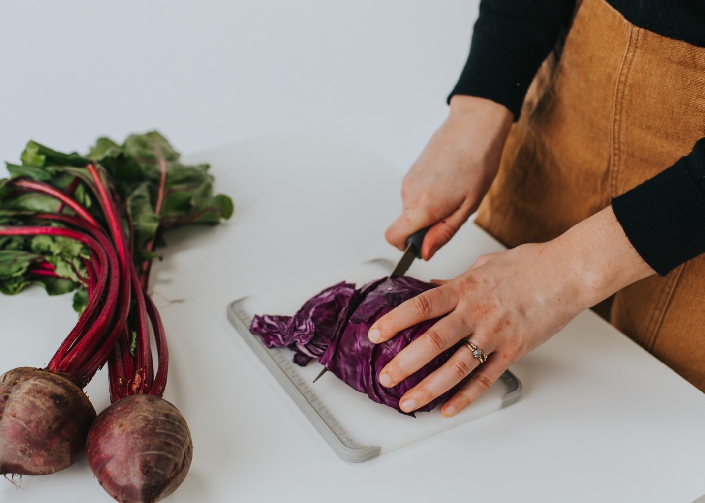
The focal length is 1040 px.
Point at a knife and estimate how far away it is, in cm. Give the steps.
Pixel: (402, 262)
Opposite edges: (314, 382), (429, 226)
Size in pixels = √((429 - 314)² + (382 - 226)²) = 194 px
Physical size ≈ 14.2 cm
Distance = focal length × physical size / size in pixels = 1040 × 14.2 / 194 = 76.1 cm
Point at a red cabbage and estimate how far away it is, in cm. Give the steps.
Pixel: (350, 335)
Opposite edges: (255, 317), (447, 359)
Size in pixels = √((447 - 255)² + (359 - 317)²) = 197 px
Physical size ≈ 12.8 cm
Distance = focal length × physical size / size in pixels = 1040 × 12.8 / 197 = 67.6 cm
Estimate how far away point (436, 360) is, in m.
0.66
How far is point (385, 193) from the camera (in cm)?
91.6
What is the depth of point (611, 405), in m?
0.68
